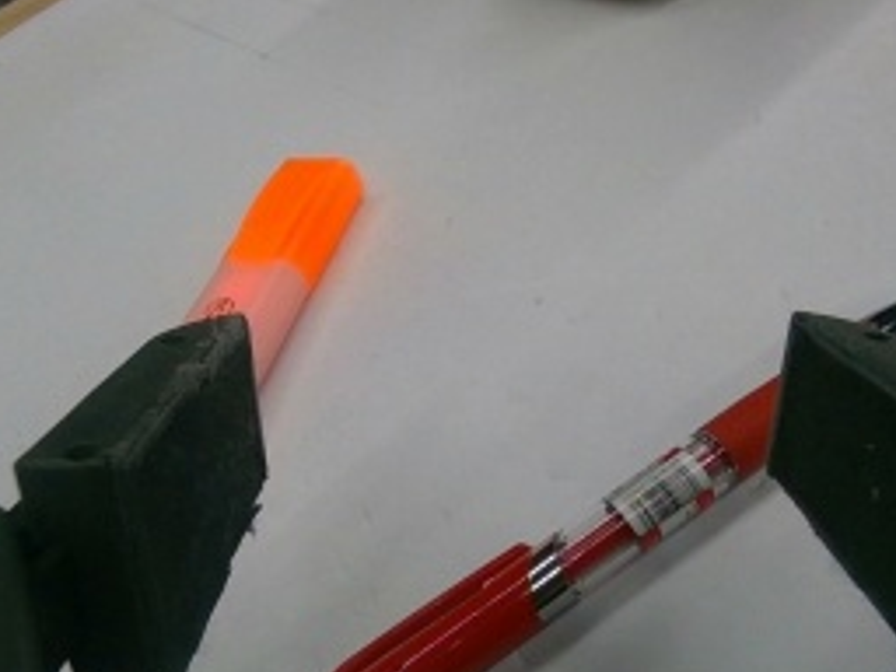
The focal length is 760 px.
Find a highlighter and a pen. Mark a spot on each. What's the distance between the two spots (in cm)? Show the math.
Highlighter: pixel (278, 257), depth ≈ 18.7 cm
Pen: pixel (509, 614), depth ≈ 12.7 cm
Gap in the image plane ≈ 9.1 cm
Depth gap = 18.7 - 12.7 = 6.0 cm
Straight-line distance = sqrt(gap in the image plane^2 + depth gap^2) = sqrt(9.1^2 + 6.0^2) = 10.9 cm
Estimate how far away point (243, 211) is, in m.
0.224
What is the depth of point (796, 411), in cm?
9.9
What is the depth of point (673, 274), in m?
0.172
